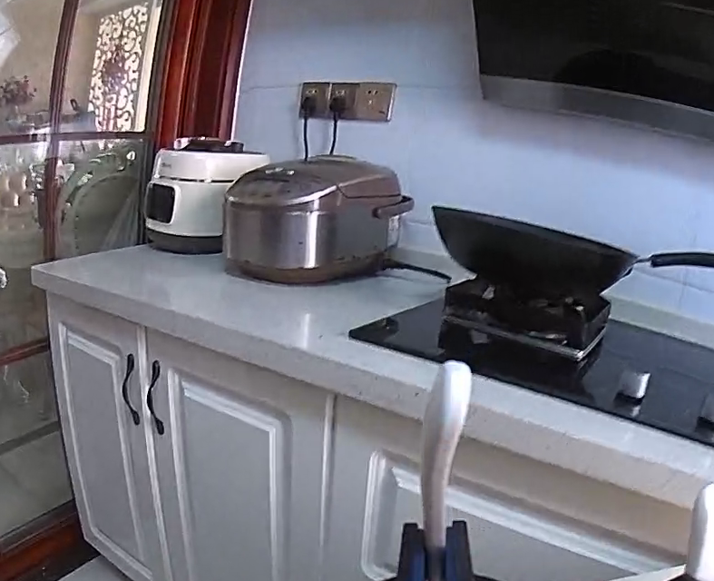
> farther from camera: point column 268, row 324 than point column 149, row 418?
no
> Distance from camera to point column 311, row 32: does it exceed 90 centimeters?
yes
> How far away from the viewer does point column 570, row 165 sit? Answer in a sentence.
Its depth is about 102.4 centimeters.
